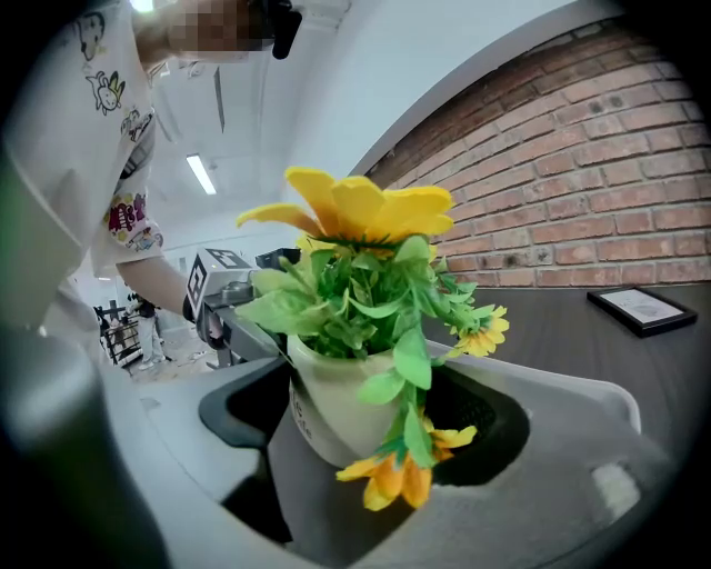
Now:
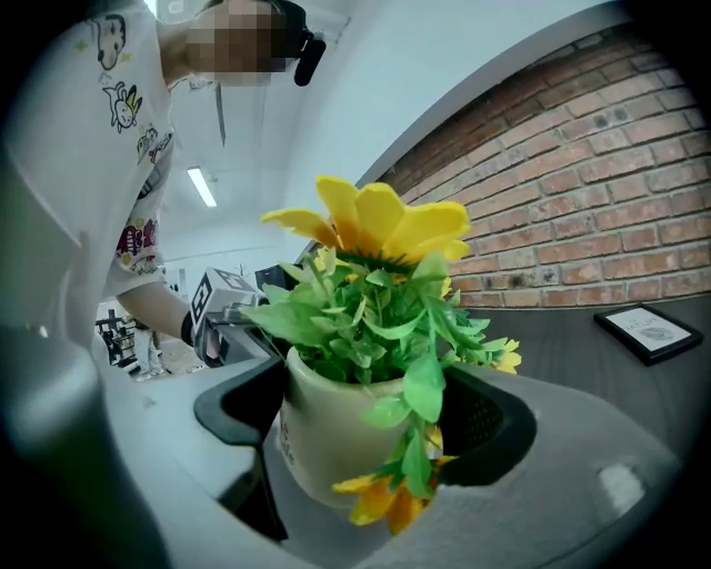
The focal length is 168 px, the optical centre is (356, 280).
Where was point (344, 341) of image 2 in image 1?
moved
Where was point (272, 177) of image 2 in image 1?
[272, 163]
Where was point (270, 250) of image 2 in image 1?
[271, 236]
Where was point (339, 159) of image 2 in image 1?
[339, 143]
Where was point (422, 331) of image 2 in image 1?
moved
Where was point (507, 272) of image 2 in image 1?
[501, 252]
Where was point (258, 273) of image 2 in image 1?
[258, 258]
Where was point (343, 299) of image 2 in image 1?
moved
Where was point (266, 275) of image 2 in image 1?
[266, 259]
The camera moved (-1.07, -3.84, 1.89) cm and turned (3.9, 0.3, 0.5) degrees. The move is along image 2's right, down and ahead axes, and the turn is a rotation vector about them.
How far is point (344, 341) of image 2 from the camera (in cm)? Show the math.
In image 1: it moved, so can't triangulate
Estimated depth ~ 9.5 cm
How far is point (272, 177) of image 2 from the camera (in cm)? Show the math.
In image 1: (272, 163)
Lens distortion: too large to triangulate
Estimated depth ~ 251.4 cm
